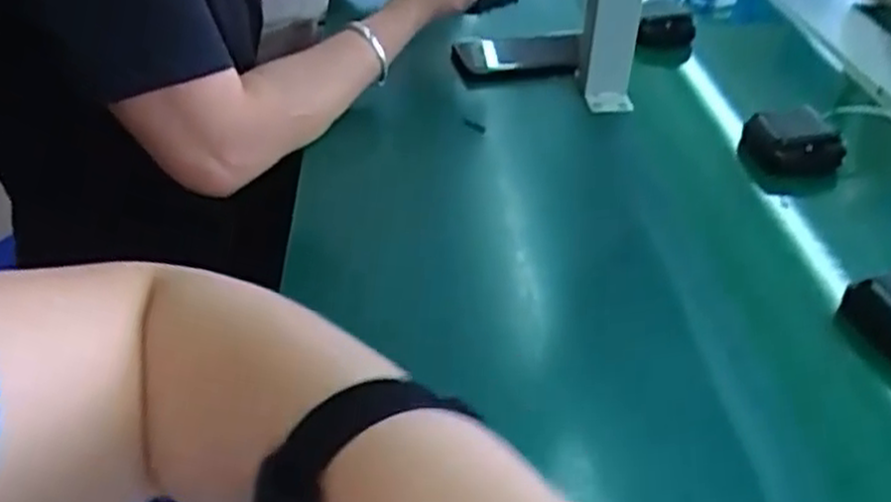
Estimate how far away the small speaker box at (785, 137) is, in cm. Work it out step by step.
Edges: (738, 148), (845, 148)
Real span: about 9.7 cm
Span in the image = 845 - 738 = 107 px
Focal length: about 800 px
Distance = focal length * real span / span in the image = 800 * 9.7 / 107 = 72.5 cm
